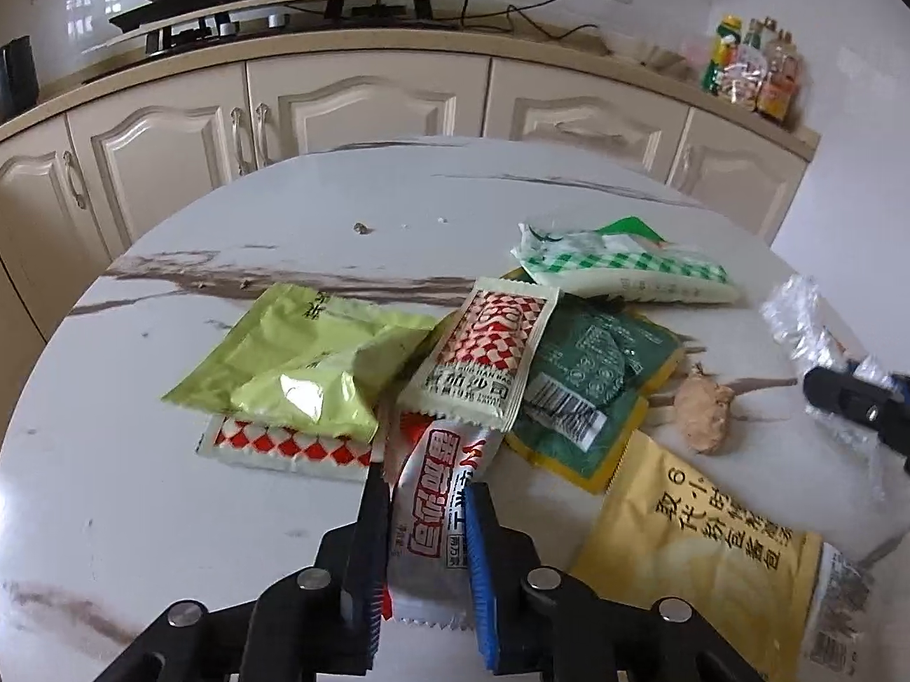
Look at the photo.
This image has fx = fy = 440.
Q1. What distance separates the red-checked sachet at pixel x=486, y=350 from the camera? Give it in m. Reply in plain English. (Use "none" if it's out of view.)
A1. Approximately 0.155 metres.

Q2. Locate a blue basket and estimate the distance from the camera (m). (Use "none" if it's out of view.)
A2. none

Q3. Where in the image do you see a round white marble table, and how far from the camera (in m)? (Use "none" if it's out of view.)
A3. x=143, y=525, 0.117 metres

Q4. How far back from the lens is the red-and-white sachet at pixel x=433, y=525? Give it in m. Reply in plain English. (Use "none" if it's out of view.)
A4. Roughly 0.114 metres.

Q5. Point to a yellow packet. (Use "none" if it's out of view.)
A5. x=689, y=539

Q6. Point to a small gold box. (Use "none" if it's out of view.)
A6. none

